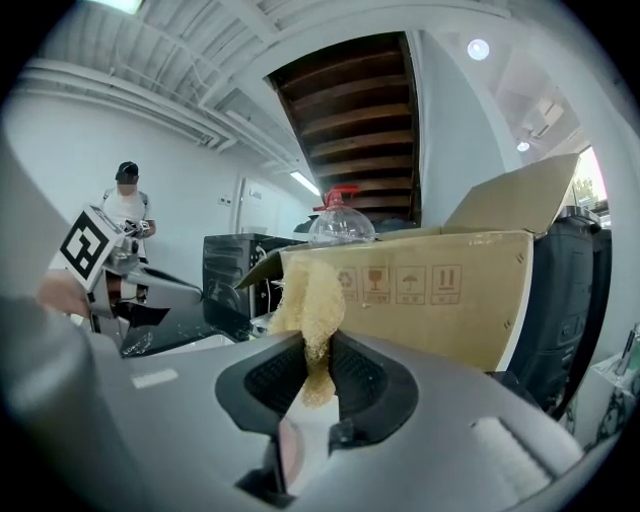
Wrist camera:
Input: From this vantage point, how far off is pixel column 431, row 159 in inches? Number only.
Output: 46.0
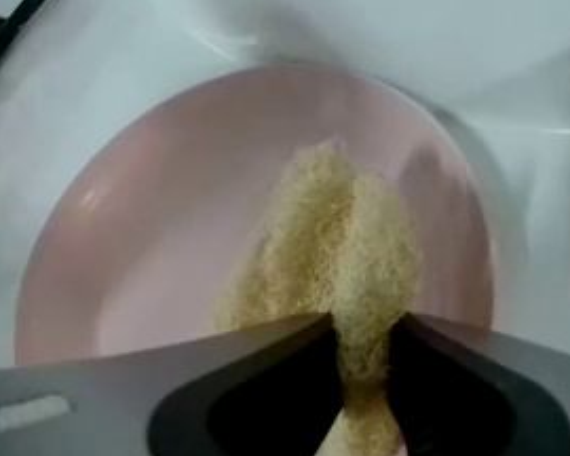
Input: From this vantage point, how far off is pixel column 155, row 115 in inches? Number only.
Output: 8.5
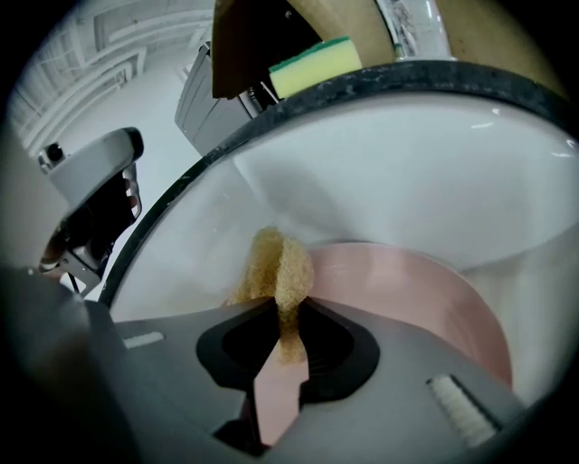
Input: From this vantage point, how far off is pixel column 307, row 137 in inches? Number only.
Output: 3.6
